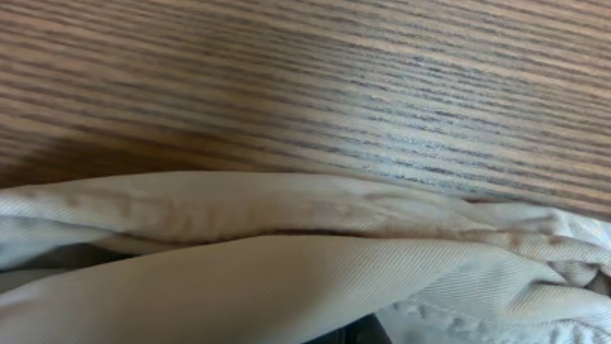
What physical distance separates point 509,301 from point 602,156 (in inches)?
2.14

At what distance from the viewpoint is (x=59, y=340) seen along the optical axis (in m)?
0.122

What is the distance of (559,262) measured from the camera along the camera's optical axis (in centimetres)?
13.2

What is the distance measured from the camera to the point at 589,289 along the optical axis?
0.132 m

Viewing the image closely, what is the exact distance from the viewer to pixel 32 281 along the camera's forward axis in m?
0.131

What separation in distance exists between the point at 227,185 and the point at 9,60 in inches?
2.67

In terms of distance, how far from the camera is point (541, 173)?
14.0 centimetres

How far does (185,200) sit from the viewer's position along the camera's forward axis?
131mm

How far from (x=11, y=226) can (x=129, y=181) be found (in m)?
0.030

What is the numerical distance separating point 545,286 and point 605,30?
0.260 feet

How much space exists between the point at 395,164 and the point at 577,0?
0.075 meters

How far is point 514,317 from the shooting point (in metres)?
0.128

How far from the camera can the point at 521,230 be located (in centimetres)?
13.5

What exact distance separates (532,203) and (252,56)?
93 mm

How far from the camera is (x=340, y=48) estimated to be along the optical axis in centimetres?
13.8

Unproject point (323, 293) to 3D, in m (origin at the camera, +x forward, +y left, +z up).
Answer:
(0.119, -0.005, -0.029)

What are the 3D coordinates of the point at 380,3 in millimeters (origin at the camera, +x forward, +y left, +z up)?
(138, -22, 49)

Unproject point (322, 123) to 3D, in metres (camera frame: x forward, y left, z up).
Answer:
(0.139, -0.005, 0.014)
